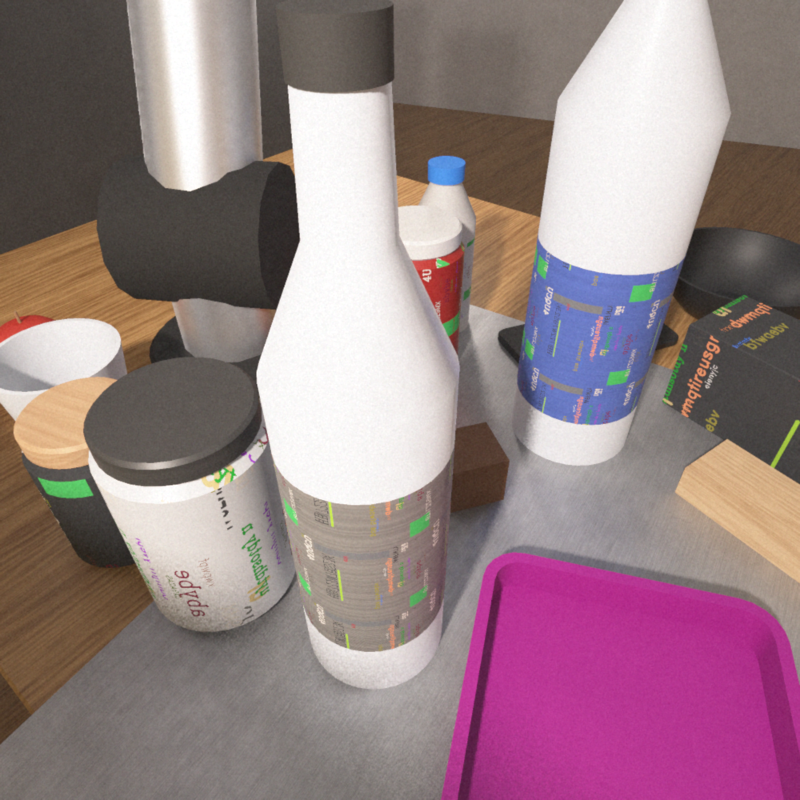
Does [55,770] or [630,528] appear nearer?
[55,770]

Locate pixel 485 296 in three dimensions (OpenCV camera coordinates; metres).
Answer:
(0.087, -0.106, 0.625)

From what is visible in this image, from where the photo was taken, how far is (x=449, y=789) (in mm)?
263

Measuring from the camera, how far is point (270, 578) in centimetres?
33.8

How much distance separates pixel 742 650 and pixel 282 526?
26.0 centimetres

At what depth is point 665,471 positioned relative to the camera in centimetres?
43.8

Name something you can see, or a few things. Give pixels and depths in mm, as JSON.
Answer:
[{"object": "block", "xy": [478, 468], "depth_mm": 390}, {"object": "bottle", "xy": [358, 364], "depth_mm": 194}]

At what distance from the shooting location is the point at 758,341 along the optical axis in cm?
42.8

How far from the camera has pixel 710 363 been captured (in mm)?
445

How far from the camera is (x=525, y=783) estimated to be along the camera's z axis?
0.28m

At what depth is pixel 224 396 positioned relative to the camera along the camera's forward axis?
0.29 meters

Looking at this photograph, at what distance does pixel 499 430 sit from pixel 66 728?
1.075 ft

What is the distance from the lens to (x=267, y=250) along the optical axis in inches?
16.45

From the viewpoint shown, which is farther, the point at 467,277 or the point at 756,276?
the point at 756,276

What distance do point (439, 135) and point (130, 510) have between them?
340.4 centimetres

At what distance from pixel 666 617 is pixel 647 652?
26mm

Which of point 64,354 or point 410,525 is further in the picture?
point 64,354

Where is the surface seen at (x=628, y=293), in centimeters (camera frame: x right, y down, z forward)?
(13.1, -6.1, 35.0)
